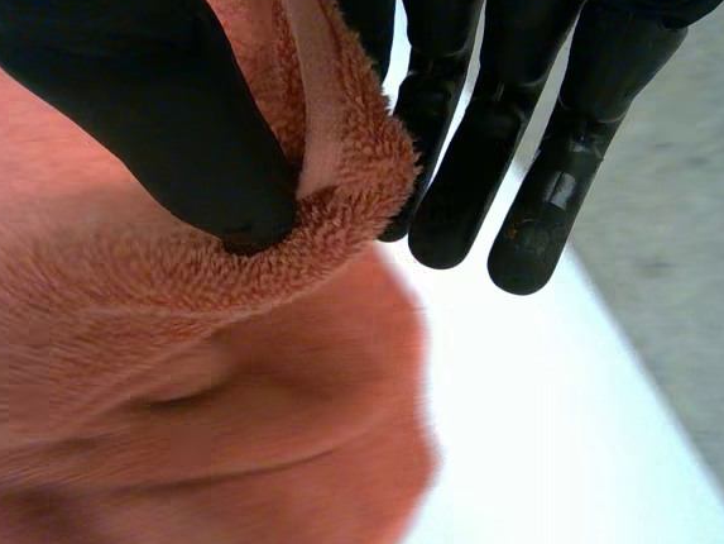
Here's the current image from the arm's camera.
In terms of distance to the camera, which is greater: the spot at column 464, row 462 or the spot at column 676, row 94?
the spot at column 676, row 94
how far between the spot at column 464, row 462 and the spot at column 699, row 396
around 41.4cm
What is the direct line distance between the spot at column 612, row 363 and the spot at column 694, row 38?
around 35.9cm
